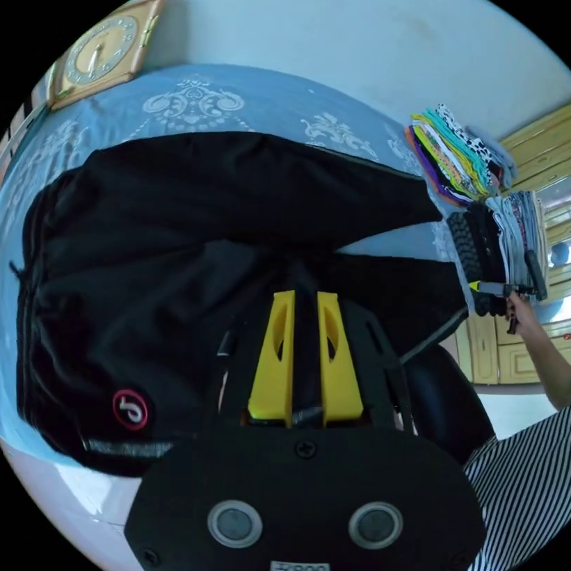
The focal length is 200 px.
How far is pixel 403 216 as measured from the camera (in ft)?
2.094

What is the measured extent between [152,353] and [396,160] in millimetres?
1233

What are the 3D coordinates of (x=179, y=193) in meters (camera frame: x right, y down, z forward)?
(-0.232, -0.199, 0.368)

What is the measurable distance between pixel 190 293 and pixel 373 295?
1.349 feet

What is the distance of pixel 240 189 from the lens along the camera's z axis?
0.425m

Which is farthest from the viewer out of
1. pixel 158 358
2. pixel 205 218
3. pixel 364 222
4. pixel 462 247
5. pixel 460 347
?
pixel 460 347

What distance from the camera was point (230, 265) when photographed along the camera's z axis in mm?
344

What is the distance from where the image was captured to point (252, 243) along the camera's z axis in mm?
398

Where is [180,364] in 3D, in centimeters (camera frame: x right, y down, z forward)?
(-17.2, 12.2, 27.6)

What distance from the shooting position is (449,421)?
386 millimetres

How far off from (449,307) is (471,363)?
223.7 centimetres

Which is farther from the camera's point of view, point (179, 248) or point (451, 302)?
point (451, 302)

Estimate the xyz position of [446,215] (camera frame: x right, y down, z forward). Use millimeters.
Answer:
(916, -429, 855)

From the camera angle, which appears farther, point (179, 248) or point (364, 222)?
point (364, 222)

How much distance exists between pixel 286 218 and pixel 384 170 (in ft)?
1.900

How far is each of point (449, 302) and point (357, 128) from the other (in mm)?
924

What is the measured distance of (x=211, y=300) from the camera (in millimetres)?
320

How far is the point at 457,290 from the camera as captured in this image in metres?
0.656

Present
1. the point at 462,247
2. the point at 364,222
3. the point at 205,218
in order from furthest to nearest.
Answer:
1. the point at 462,247
2. the point at 364,222
3. the point at 205,218

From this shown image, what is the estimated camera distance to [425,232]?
27.17 inches

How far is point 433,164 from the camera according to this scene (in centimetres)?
85.7

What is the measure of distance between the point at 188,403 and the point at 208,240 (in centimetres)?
28.8

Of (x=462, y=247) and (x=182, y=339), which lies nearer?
(x=182, y=339)
